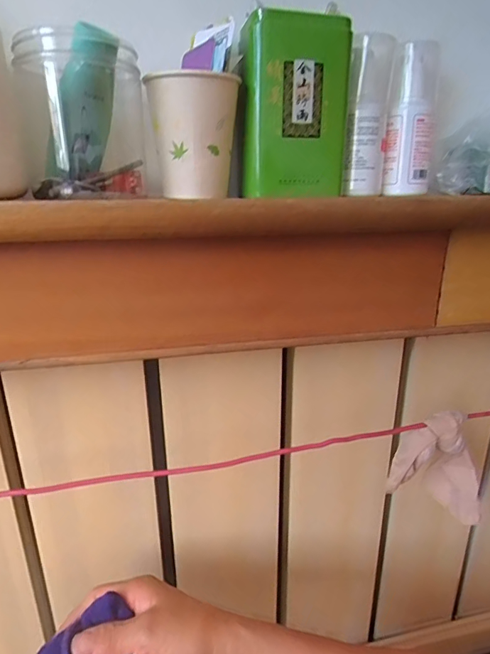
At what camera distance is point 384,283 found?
30.8 cm

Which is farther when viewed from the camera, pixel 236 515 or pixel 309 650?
pixel 236 515

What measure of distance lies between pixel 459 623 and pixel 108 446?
0.525 metres

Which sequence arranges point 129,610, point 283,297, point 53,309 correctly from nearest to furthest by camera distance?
point 53,309 → point 283,297 → point 129,610

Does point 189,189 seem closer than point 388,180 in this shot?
Yes

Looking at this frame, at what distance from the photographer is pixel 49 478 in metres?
0.358

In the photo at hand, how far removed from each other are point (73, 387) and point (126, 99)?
0.741 ft

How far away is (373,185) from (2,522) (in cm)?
43.8

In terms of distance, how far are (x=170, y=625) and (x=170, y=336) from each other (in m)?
0.214

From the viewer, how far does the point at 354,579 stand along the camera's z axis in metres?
0.483

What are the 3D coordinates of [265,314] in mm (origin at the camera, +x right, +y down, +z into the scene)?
(15, -9, 296)

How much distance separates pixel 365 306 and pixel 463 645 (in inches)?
20.83

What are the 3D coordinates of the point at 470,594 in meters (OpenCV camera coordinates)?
(0.302, 0.358, 0.558)

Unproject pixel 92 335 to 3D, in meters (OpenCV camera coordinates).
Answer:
(-0.100, 0.005, 0.274)

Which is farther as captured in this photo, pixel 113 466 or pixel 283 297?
pixel 113 466

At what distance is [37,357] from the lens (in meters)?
0.272

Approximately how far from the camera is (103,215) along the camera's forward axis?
9.15 inches

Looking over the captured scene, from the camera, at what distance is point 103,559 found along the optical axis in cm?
39.2

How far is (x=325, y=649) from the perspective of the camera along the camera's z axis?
320 mm

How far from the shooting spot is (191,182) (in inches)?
12.51

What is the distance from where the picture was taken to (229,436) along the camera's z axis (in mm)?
382

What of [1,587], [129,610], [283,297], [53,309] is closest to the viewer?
[53,309]

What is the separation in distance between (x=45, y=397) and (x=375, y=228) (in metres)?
0.284
